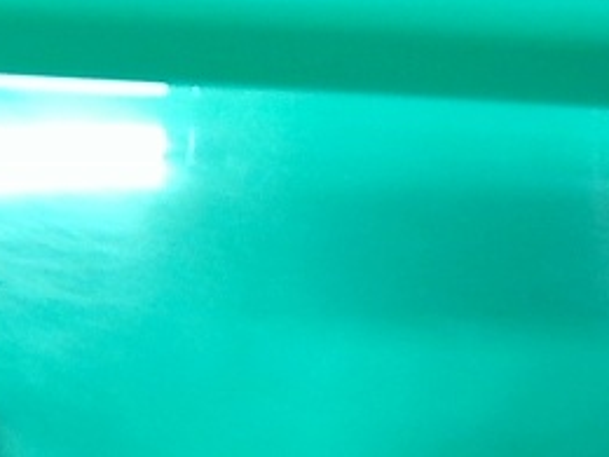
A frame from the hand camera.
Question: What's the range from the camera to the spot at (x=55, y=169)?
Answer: 7.7 in

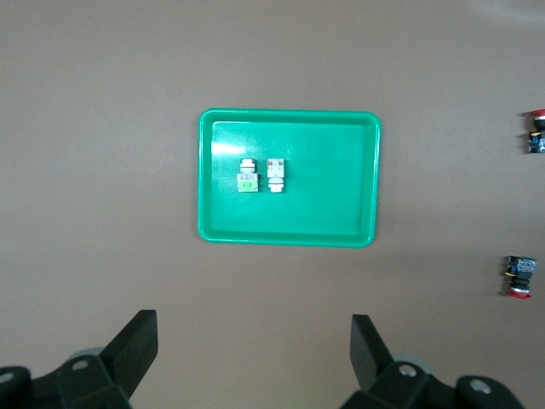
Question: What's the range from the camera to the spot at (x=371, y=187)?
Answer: 24.4 in

